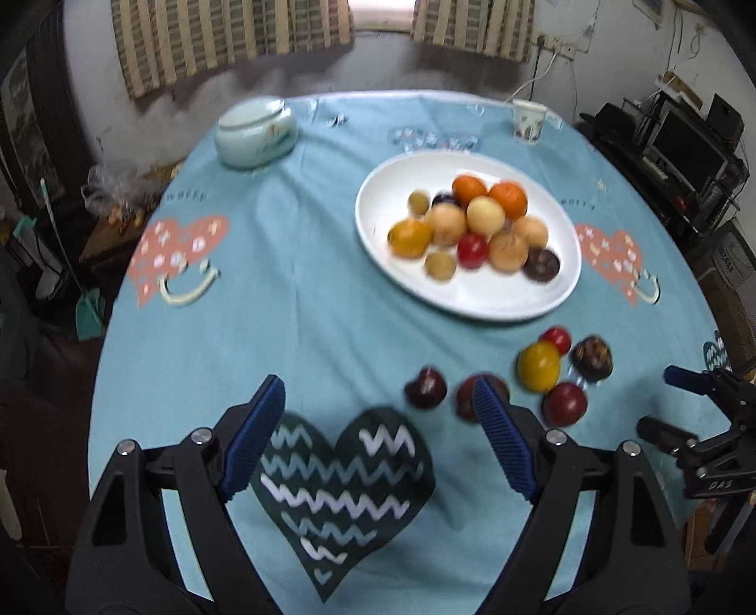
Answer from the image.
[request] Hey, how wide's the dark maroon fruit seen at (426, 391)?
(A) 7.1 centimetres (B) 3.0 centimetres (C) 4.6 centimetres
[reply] (B) 3.0 centimetres
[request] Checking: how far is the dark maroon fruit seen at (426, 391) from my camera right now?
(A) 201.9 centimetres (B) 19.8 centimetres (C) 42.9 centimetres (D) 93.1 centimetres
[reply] (B) 19.8 centimetres
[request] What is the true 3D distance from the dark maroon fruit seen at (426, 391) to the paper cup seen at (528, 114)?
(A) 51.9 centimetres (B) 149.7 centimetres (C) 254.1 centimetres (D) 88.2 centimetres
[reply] (A) 51.9 centimetres
